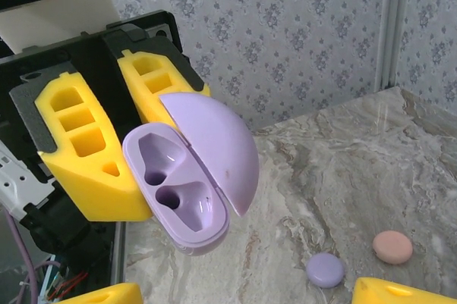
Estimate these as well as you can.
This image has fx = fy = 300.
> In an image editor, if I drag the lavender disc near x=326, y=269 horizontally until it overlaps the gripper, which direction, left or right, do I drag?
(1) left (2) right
(1) left
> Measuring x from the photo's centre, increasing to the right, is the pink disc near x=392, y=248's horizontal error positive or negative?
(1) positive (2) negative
(1) positive
